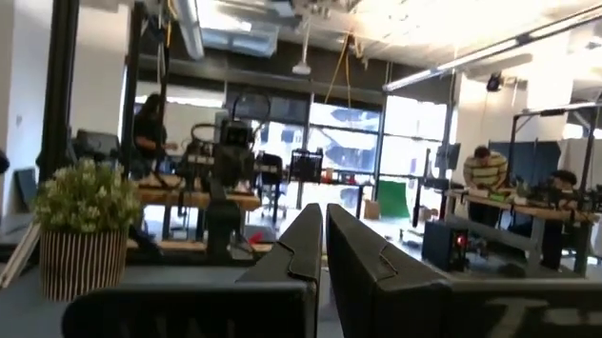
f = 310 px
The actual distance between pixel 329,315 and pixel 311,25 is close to 4.46 m.
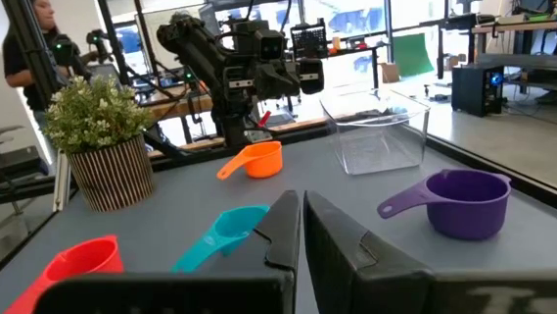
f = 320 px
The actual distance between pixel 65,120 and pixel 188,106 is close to 1.37 m.
